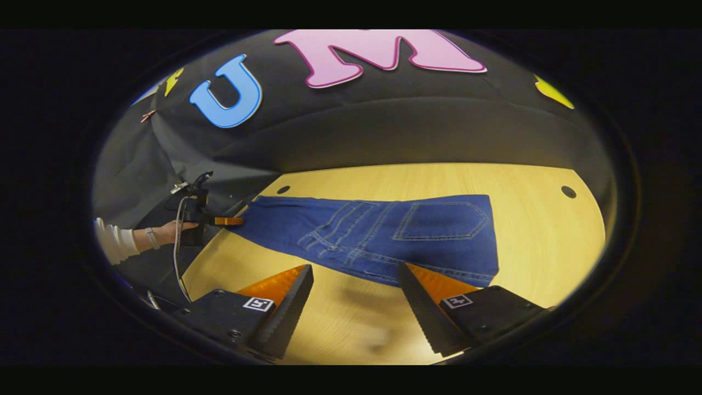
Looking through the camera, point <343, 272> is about twenty-five centimetres away.
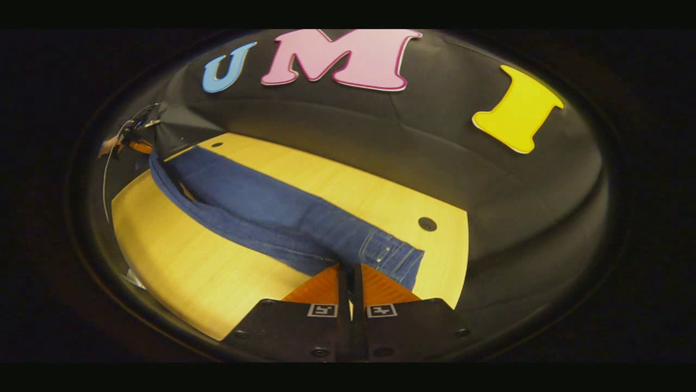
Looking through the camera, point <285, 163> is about fifty-one centimetres away.
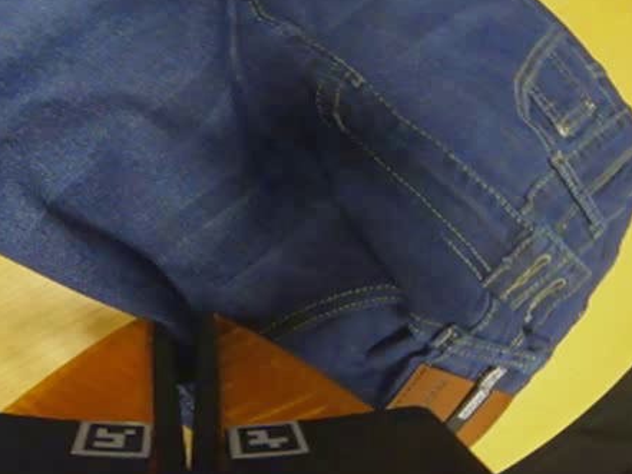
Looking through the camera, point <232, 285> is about sixteen centimetres away.
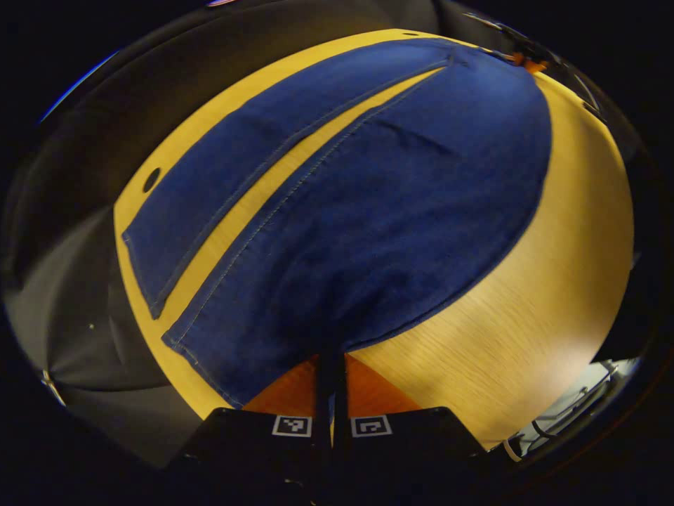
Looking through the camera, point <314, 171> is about seventeen centimetres away.
